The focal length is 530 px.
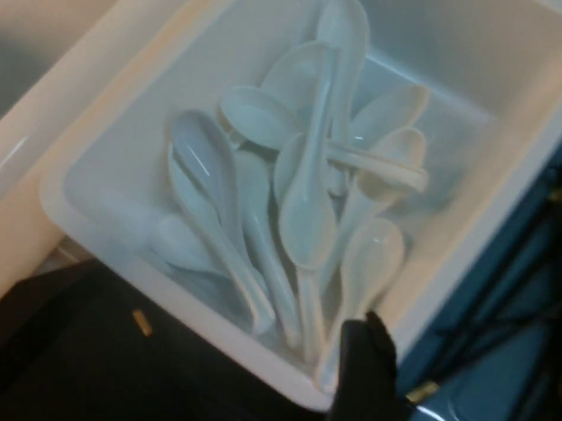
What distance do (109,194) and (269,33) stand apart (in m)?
0.165

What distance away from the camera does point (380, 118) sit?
0.394 meters

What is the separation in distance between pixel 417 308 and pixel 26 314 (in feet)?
0.790

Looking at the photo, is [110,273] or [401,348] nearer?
[401,348]

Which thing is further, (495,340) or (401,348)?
(495,340)

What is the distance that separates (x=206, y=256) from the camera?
0.351 m

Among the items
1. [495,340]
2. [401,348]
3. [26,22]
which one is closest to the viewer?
[401,348]

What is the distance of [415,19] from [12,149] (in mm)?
284

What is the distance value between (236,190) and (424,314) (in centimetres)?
15.4

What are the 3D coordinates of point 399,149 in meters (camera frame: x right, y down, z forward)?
(0.084, -0.044, 0.382)

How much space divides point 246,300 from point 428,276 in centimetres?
11.4

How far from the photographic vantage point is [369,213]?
0.375 m

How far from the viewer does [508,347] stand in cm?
34.6

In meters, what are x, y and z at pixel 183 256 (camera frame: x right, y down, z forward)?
(-0.065, 0.030, 0.351)

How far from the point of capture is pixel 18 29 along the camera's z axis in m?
0.469

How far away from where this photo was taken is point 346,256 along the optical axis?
0.353m

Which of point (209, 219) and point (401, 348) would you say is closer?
point (401, 348)

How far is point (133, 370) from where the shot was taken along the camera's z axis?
0.354 metres

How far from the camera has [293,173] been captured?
377 millimetres

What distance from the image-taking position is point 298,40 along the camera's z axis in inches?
15.86

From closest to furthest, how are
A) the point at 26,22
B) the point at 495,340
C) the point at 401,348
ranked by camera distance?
1. the point at 401,348
2. the point at 495,340
3. the point at 26,22

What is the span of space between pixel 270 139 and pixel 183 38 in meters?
0.092

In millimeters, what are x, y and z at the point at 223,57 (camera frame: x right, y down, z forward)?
(-38, -103, 360)
